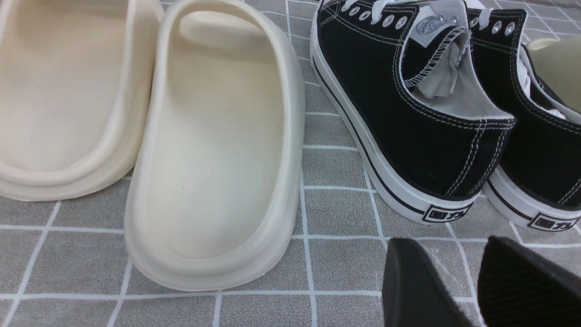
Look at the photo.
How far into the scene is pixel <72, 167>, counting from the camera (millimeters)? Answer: Roughly 229 millimeters from the viewpoint.
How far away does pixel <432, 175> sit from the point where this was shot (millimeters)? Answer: 247 millimeters or so.
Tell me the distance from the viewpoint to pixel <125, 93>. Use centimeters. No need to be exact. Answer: Pixel <125, 93> sits about 26 centimeters away.
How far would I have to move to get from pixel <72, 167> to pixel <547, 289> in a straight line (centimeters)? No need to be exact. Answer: Estimated: 23 centimeters.
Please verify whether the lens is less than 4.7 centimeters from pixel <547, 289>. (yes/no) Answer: no
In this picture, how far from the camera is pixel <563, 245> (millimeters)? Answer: I'd say 272 millimeters.
